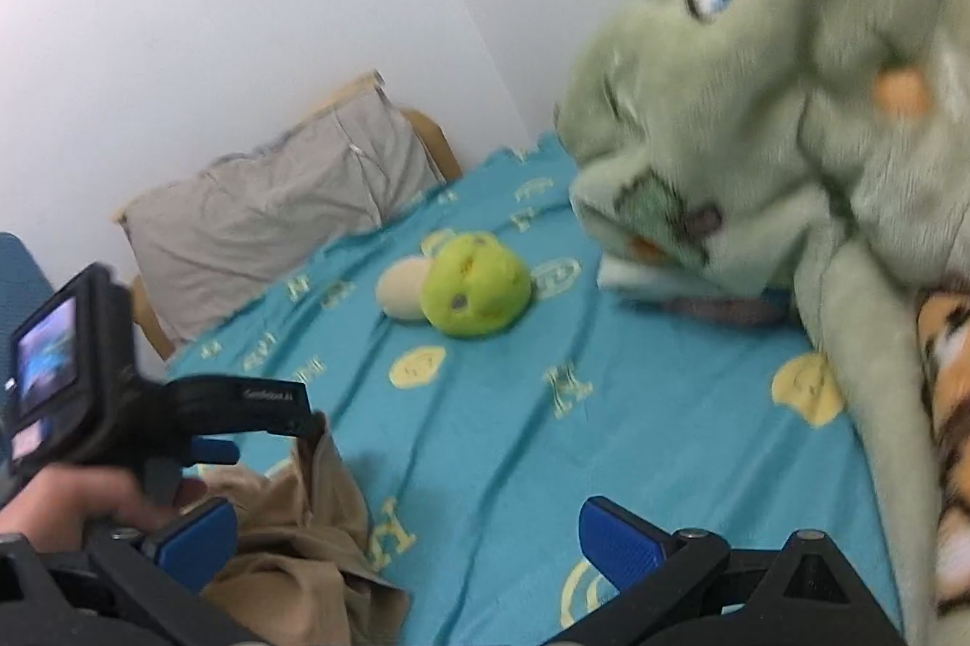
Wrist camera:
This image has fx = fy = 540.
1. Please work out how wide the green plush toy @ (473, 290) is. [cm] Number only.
9.7
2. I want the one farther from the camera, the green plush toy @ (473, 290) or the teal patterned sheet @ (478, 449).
green plush toy
